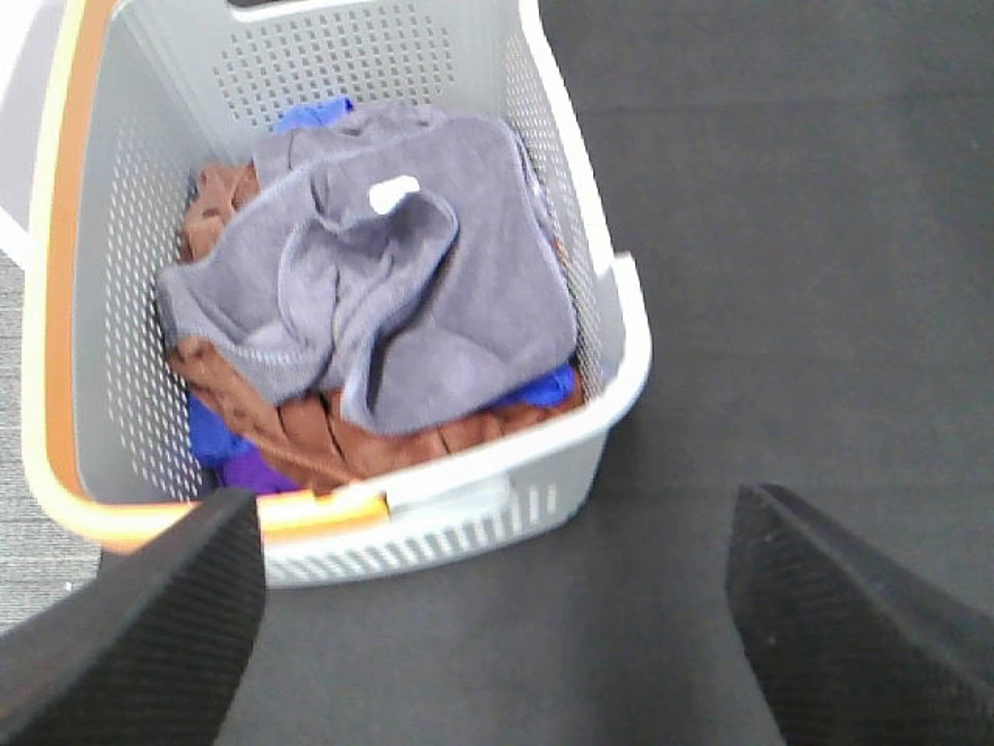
With x right, y down, z forward as the camera axes, give the position of the small white tag relative to the gripper's fingertips in cm.
Answer:
(-6.2, -11.7, 33.1)
